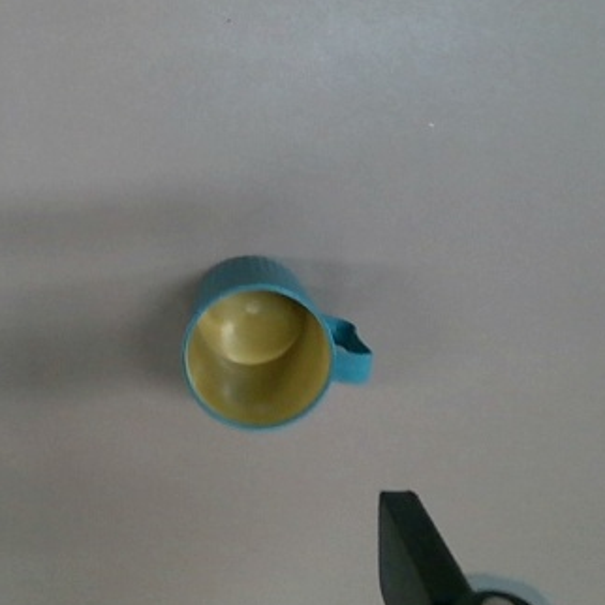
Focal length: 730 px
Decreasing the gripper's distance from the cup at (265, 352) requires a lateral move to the right.
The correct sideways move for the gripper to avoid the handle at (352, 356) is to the left.
